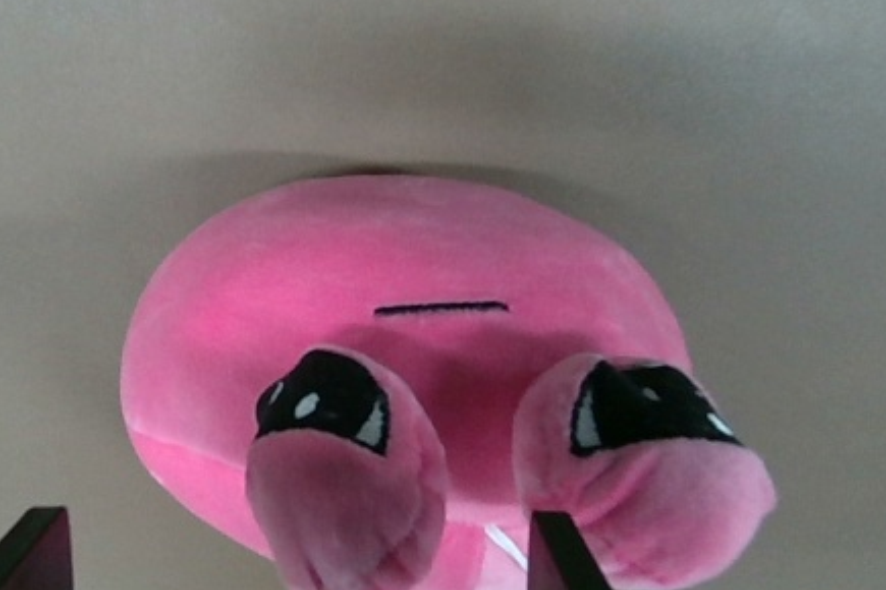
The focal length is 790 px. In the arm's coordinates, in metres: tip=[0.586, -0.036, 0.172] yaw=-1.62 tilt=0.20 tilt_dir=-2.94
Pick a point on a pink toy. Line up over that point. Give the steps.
Pink toy: pixel (390, 418)
Spot straight below the gripper: (299, 557)
Gap right in the picture ≈ 0.020 m
Gap up in the picture ≈ 0.028 m
Picture right, in the arm's axes = (cos(yaw), sin(yaw)) = (cos(-1.62), sin(-1.62)) = (-0.049, -0.999)
Picture up, in the arm's axes = (-sin(yaw), cos(yaw)) = (0.999, -0.049)
Move = gap right × picture right + gap up × picture up = 0.020 × (-0.049, -0.999) + 0.028 × (0.999, -0.049) = (0.027, -0.021) m
Goal = tip + move = (0.586, -0.036) + (0.027, -0.021) = (0.613, -0.057) m
Length of the move = √(0.027² + (-0.021)²) = 0.034 m
Lined up before moving (within 0.02 m)? 0.034 ≥ 0.02, so no
